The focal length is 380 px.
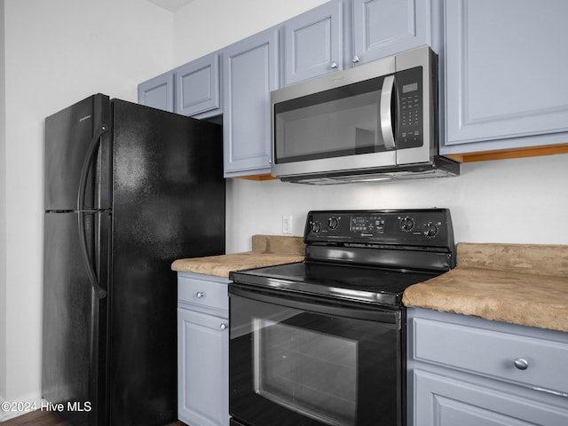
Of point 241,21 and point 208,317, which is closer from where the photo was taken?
point 208,317

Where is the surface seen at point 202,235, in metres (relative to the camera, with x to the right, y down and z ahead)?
(-0.48, 0.13, 2.23)

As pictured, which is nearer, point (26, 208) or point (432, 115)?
point (432, 115)

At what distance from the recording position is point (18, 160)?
7.30ft

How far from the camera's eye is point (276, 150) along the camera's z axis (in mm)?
1811

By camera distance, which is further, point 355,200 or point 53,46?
point 53,46

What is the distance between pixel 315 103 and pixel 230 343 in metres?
1.12

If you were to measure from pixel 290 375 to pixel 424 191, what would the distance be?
3.32ft

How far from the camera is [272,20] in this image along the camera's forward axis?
7.88 feet

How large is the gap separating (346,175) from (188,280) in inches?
37.9

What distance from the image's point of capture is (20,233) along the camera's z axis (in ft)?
7.31

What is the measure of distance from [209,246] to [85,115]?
3.15 feet

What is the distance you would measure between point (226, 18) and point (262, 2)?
1.13ft

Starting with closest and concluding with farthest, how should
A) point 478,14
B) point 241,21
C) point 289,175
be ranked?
point 478,14 → point 289,175 → point 241,21

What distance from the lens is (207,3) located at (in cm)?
282

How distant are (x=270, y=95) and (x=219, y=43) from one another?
1.16 meters

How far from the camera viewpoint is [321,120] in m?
1.65

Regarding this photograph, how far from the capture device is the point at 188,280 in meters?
1.94

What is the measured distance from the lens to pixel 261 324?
5.00ft

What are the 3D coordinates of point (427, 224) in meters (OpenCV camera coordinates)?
(0.61, 0.05, 1.61)

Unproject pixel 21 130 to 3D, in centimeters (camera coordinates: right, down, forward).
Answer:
(-156, -49, 224)

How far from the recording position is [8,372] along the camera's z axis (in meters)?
2.16

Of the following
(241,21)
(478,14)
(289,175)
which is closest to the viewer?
(478,14)
